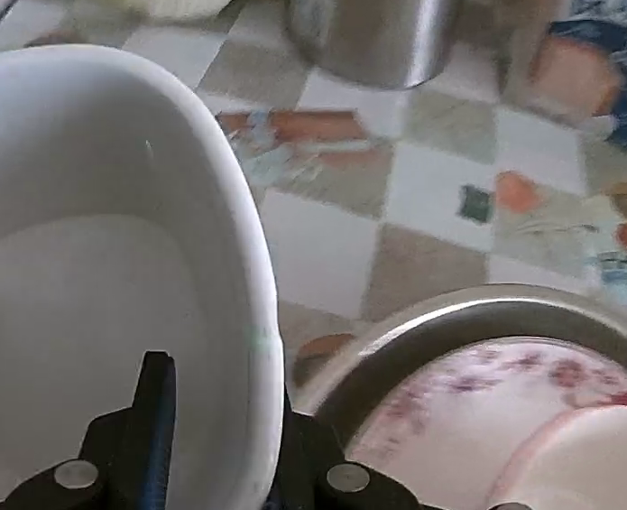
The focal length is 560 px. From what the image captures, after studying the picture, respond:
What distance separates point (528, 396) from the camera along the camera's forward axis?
0.234 m

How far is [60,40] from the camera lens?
0.357m

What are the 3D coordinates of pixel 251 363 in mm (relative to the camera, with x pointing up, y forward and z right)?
(-17, 87, -10)

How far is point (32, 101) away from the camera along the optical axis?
0.341ft

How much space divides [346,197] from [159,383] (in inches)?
9.01

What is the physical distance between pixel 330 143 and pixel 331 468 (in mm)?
270

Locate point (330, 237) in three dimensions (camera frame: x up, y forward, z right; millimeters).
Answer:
(9, 301, 9)

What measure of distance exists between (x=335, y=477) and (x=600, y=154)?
36.2 centimetres

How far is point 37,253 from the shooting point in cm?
13.8

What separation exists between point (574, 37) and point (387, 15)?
123 millimetres

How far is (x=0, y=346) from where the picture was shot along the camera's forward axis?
13.6 cm

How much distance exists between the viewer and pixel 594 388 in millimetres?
230

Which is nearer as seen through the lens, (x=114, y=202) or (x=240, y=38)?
(x=114, y=202)

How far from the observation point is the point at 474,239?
0.311 metres

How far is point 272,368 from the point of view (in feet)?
0.281

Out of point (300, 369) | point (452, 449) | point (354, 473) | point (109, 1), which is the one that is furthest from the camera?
point (109, 1)

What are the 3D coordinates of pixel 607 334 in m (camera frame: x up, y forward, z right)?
(-0.038, 0.233, 0.140)

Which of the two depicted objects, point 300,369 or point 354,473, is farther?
point 300,369

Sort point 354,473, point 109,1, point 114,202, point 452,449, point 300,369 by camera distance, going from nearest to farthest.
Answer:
point 354,473
point 114,202
point 452,449
point 300,369
point 109,1

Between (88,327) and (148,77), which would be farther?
(88,327)

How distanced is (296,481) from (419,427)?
5.86 inches

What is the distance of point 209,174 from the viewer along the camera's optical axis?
0.093 meters

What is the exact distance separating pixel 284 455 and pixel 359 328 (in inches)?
7.64
